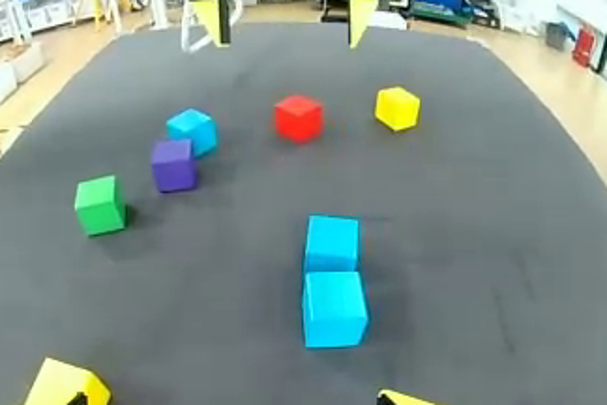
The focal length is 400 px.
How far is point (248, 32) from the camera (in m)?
0.563
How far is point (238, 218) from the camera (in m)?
0.284
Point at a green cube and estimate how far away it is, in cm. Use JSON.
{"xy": [98, 197], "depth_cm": 26.5}
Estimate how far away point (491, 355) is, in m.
0.197
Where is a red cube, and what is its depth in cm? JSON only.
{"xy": [298, 113], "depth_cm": 32.3}
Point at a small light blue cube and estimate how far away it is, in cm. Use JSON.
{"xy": [193, 126], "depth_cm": 31.8}
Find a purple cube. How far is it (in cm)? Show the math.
Position in the image: (173, 164)
Edges: (171, 140), (176, 191)
Size in the image = √((176 − 171)² + (191 − 140)²) = 51 px
Physical size ≈ 4.0 cm
Depth = focal length × physical size ÷ size in the image = 400 × 4.0 ÷ 51 = 31.4 cm
